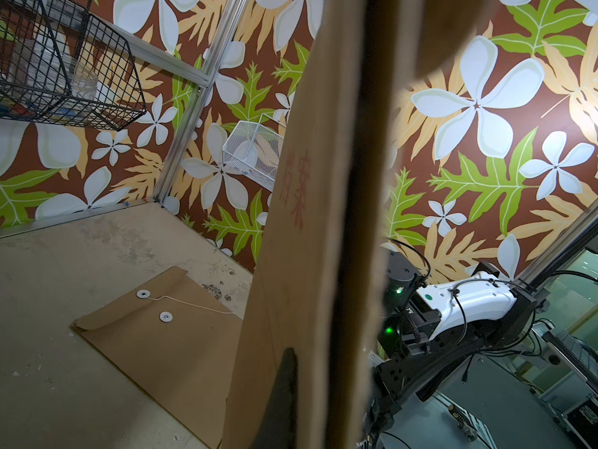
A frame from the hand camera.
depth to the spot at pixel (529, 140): 590 millimeters.
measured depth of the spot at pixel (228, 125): 769 millimeters.
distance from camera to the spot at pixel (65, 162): 535 millimeters.
